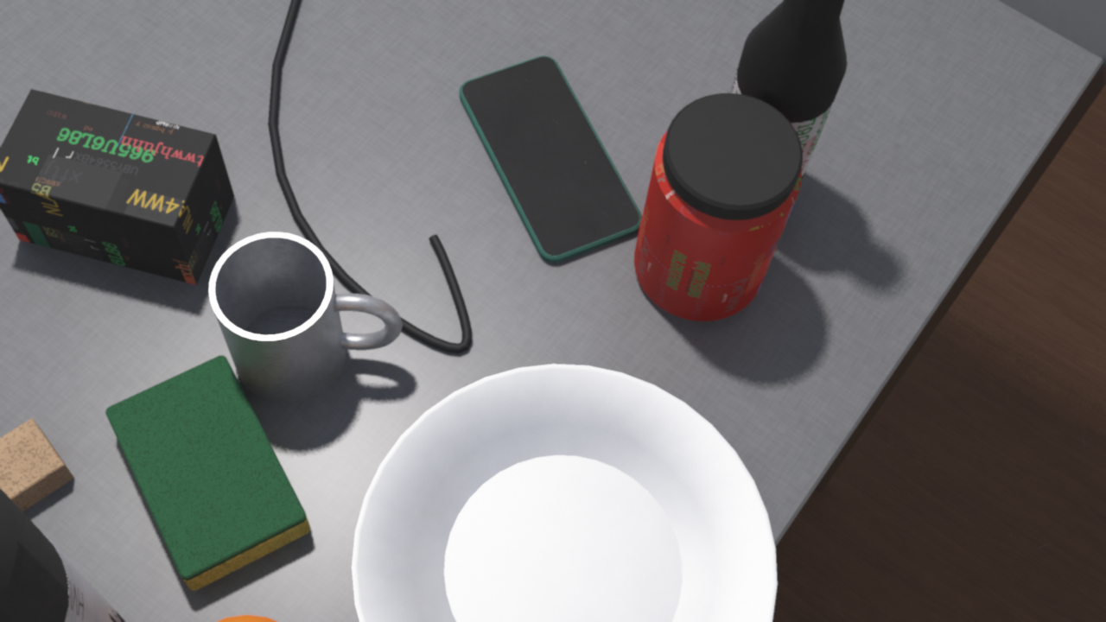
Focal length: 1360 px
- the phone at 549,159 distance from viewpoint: 0.896 metres.
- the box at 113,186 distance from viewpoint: 0.796 metres.
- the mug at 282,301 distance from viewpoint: 0.839 metres.
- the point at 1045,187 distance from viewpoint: 2.023 metres.
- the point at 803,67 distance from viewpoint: 0.755 metres.
